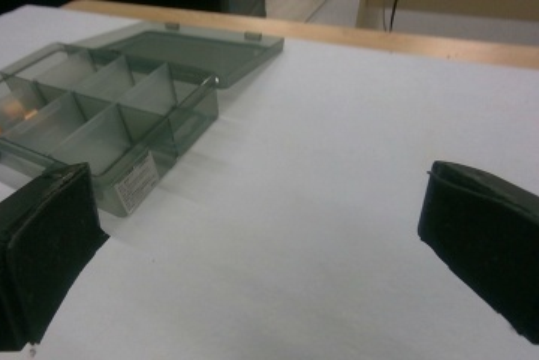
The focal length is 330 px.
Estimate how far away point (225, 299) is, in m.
0.170
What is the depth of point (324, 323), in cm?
15.7
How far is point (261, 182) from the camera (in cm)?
22.6
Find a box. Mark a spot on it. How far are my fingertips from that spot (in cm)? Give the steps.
Where the fingertips would meet: pixel (260, 198), depth ≈ 11.2 cm
Box: pixel (90, 105), depth ≈ 25.4 cm
Ahead = object depth − fingertip depth = 25.4 − 11.2 = 14.2 cm
Right of the fingertips ≈ -12.1 cm
Down from the fingertips ≈ -6.4 cm
Straight-line distance = √(ahead² + right² + down²) = √(14.2² + (-12.1)² + (-6.4)²) = 19.7 cm
